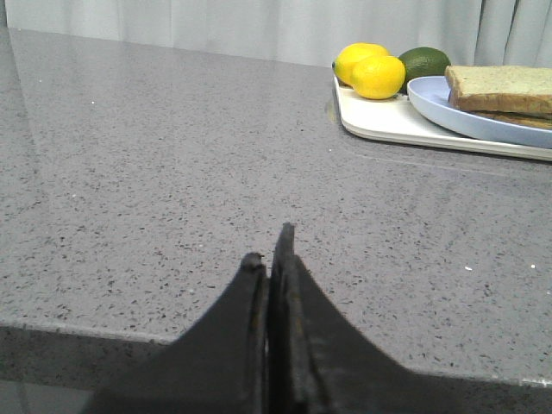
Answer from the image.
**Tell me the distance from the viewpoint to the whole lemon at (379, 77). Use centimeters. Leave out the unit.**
54.3

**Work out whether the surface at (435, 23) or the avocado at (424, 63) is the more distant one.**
surface at (435, 23)

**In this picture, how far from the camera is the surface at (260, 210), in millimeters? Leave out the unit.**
288

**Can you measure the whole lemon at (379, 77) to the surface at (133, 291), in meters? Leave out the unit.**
0.435

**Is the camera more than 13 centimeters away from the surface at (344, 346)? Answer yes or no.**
No

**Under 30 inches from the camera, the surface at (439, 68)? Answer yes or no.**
Yes

